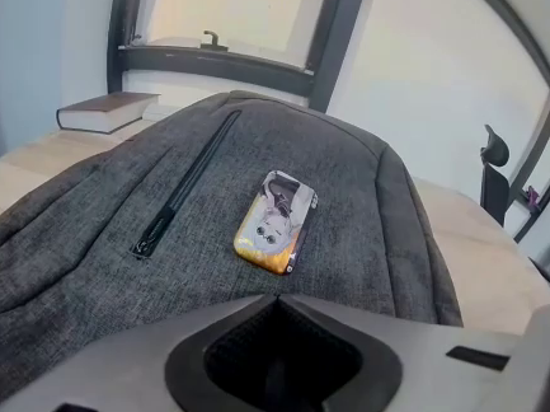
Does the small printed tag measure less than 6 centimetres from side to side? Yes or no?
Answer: yes
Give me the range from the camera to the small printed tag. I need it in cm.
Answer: 13.2
